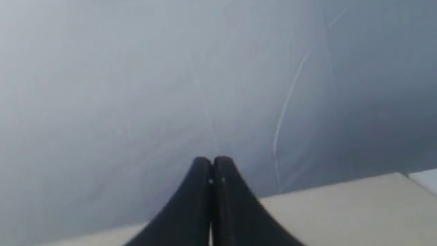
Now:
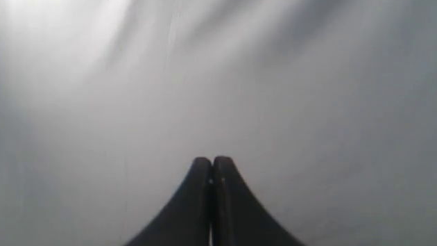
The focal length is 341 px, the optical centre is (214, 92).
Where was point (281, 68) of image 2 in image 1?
[122, 0]
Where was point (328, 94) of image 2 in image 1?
[160, 23]
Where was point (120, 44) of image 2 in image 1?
out of view
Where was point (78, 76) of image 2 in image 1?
out of view
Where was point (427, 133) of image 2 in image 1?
[228, 52]
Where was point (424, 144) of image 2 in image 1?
[226, 60]
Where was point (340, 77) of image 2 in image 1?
[169, 10]
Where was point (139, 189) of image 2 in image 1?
out of view
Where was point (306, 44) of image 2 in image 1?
out of view
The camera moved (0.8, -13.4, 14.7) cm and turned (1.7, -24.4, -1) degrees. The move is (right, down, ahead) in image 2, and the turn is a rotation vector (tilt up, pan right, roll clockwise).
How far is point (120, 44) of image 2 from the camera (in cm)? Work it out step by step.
In image 1: out of view, so can't triangulate
Depth by eye ≈ 70.4 cm
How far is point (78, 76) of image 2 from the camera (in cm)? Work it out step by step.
In image 1: out of view, so can't triangulate
Depth by eye ≈ 73.1 cm
